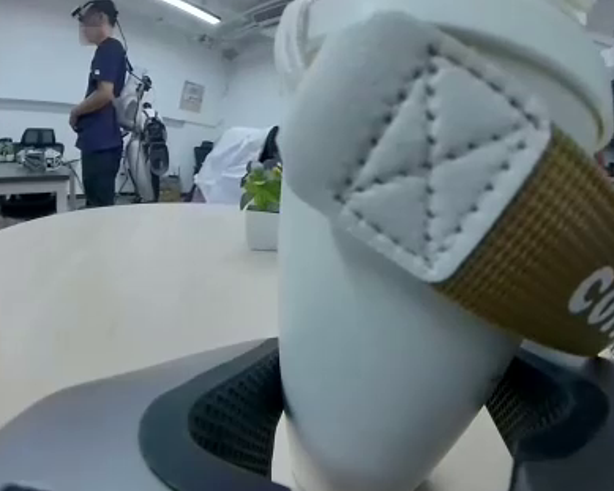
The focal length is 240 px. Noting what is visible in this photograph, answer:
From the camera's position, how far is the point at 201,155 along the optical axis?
4.601 meters

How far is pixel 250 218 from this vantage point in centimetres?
41.3

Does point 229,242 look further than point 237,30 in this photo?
No

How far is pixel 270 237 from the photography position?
0.432 metres

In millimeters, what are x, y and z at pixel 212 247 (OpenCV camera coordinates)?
(-167, 4, 433)

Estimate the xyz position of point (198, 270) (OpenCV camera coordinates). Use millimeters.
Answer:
(-153, 36, 343)

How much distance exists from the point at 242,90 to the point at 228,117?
608 millimetres

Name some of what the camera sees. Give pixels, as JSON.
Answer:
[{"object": "travel cup", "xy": [352, 297]}]

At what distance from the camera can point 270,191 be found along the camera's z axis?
0.414 metres

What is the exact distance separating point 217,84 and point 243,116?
115.8 centimetres

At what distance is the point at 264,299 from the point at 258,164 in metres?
0.240

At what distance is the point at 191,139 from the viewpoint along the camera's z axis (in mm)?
4598

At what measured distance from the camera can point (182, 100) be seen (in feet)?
13.583

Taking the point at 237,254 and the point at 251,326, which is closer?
the point at 251,326

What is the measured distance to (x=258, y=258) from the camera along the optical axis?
0.408m

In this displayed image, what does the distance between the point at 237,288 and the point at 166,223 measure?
332mm

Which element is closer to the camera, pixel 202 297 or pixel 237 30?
pixel 202 297

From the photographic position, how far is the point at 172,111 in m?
4.110
